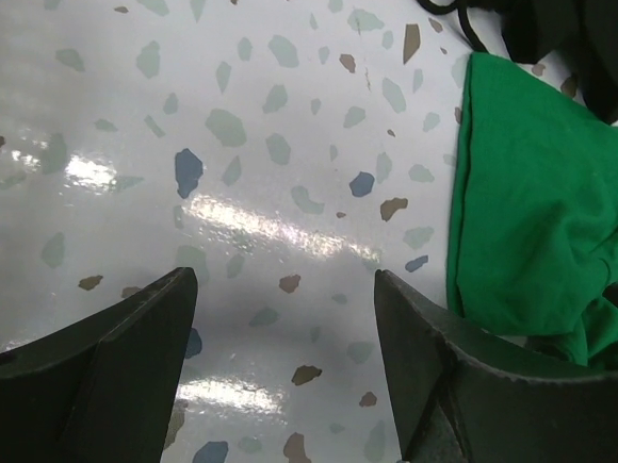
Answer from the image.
**Question:** The gripper tips — how far from the green cloth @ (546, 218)?
**Answer:** Approximately 18.7 centimetres

**Question:** What's the remaining forward stroke to the black garment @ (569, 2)?
**Answer:** Approximately 16.9 centimetres

**Question:** Operator question: is the black garment to the gripper's left in this view?
**Answer:** No

